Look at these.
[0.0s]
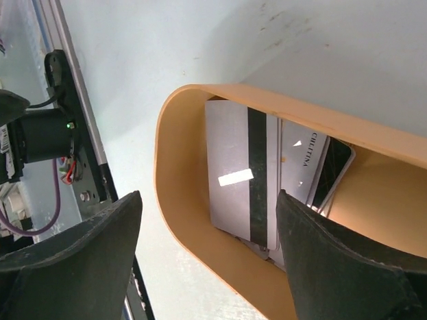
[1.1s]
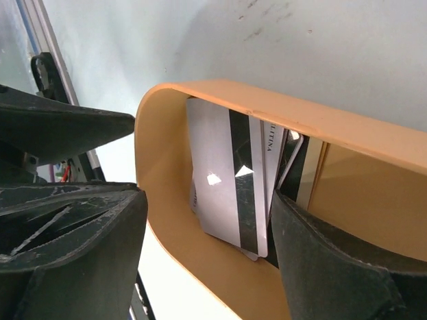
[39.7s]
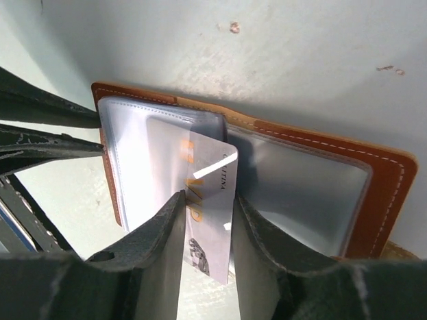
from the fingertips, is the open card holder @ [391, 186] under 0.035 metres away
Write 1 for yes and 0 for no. 0
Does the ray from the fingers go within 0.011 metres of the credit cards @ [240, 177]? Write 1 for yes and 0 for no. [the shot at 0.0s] 0
